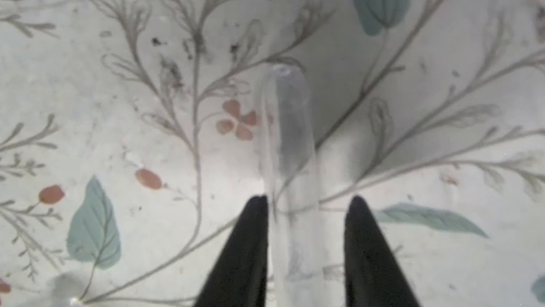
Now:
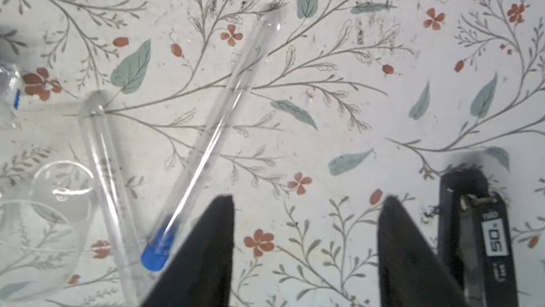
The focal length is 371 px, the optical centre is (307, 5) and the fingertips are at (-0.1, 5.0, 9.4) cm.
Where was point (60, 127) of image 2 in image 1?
out of view
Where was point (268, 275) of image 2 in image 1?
out of view
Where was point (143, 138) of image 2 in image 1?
out of view
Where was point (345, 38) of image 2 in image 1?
[504, 41]
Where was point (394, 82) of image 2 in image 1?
out of view
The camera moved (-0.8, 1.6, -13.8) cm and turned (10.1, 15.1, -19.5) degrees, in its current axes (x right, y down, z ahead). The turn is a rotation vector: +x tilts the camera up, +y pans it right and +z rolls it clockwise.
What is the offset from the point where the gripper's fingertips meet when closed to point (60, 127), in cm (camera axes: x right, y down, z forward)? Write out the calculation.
In image 1: out of view, so can't triangulate
Depth ≈ 21.6 cm
Right of the camera ≈ -14.3 cm
Down from the camera ≈ 6.7 cm
From the fingertips = (right, down, depth) - fingertips = (-14.3, 6.7, 21.6) - (-0.1, 5.0, 9.4) = (-14.2, 1.7, 12.2) cm
If I closed now, would that point be between the fingertips? no
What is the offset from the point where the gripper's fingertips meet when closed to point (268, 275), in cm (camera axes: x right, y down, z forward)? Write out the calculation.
In image 1: out of view, so can't triangulate
Depth ≈ 25.0 cm
Right of the camera ≈ -2.6 cm
Down from the camera ≈ 17.1 cm
From the fingertips = (right, down, depth) - fingertips = (-2.6, 17.1, 25.0) - (-0.1, 5.0, 9.4) = (-2.5, 12.1, 15.6) cm
If I closed now, would that point be between the fingertips? no
